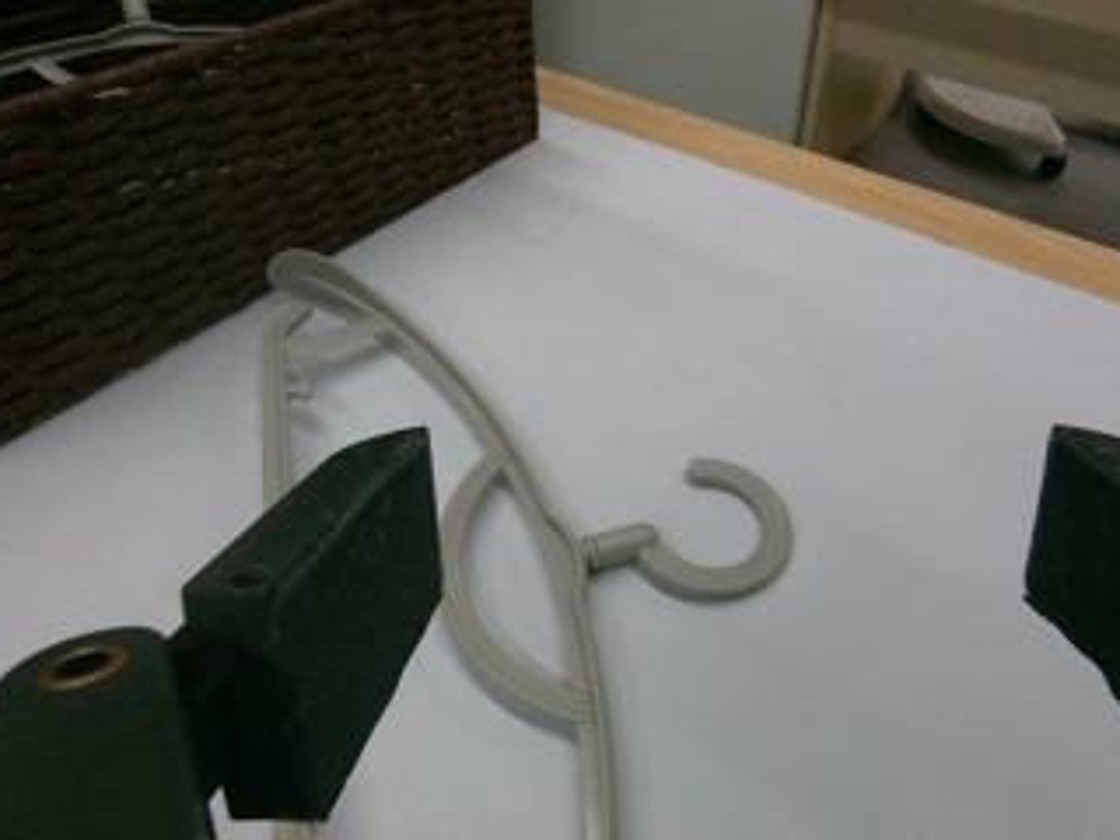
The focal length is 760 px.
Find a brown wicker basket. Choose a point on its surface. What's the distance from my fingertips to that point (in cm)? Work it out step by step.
Where the fingertips would meet: pixel (727, 464), depth: about 11.2 cm
Brown wicker basket: pixel (124, 183), depth: about 30.9 cm
Forward = object depth - fingertip depth = 30.9 - 11.2 = 19.7 cm
Right of the fingertips: about -23.1 cm
Down from the fingertips: about -10.3 cm
Straight-line distance = sqrt(forward^2 + right^2 + down^2) = sqrt(19.7^2 + (-23.1)^2 + (-10.3)^2) = 32.1 cm
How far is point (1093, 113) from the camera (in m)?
1.252
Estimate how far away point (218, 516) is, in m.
0.290
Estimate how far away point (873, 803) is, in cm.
22.6
